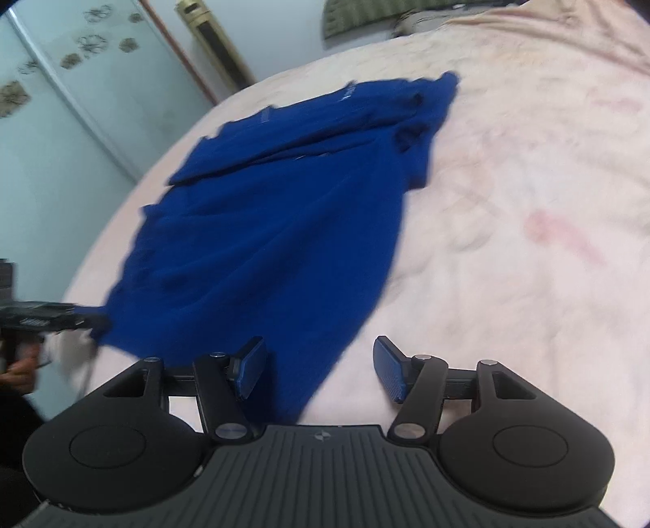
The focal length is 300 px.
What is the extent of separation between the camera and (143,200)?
0.539 m

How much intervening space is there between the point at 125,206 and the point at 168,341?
1.877 feet

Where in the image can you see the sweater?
[275,223]

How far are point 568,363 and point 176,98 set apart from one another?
68.13 inches

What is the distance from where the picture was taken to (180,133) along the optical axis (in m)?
1.285

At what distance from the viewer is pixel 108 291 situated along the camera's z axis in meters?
0.337

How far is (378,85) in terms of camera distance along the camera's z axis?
14.66 inches

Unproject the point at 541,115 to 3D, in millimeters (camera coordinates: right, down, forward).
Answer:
(208, -148, 199)

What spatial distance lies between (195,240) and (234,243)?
67 mm

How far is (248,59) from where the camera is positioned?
1.308m

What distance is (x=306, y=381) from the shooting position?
15.5 cm

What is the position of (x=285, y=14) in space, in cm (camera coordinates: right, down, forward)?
(-17.9, -128.1, 108.4)

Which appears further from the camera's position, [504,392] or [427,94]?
[427,94]

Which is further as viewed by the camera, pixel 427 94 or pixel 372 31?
pixel 372 31

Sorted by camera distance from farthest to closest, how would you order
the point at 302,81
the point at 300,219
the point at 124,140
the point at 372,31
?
the point at 372,31
the point at 124,140
the point at 302,81
the point at 300,219

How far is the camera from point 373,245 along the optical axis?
190 mm

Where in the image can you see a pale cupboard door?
(61, 122)

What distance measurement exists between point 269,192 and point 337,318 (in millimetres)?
174

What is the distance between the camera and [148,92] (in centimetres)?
107.4
